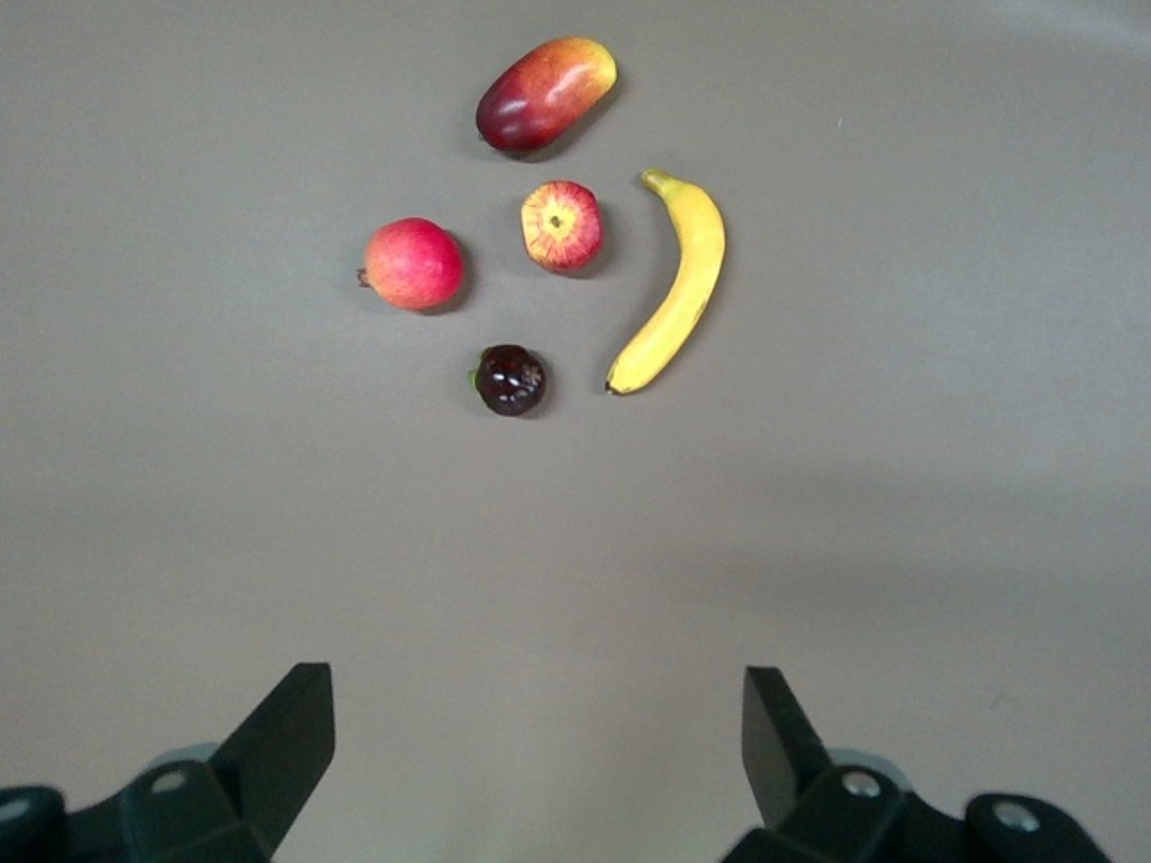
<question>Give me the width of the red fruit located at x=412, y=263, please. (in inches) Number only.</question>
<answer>3.1</answer>
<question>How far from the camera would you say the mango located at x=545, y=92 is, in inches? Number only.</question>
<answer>21.5</answer>
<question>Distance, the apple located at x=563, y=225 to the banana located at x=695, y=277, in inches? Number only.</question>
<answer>4.5</answer>
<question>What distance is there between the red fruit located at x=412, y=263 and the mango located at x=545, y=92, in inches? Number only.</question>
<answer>6.7</answer>
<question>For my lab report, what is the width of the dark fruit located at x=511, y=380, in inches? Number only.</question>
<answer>2.3</answer>
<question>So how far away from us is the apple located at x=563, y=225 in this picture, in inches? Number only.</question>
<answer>21.6</answer>
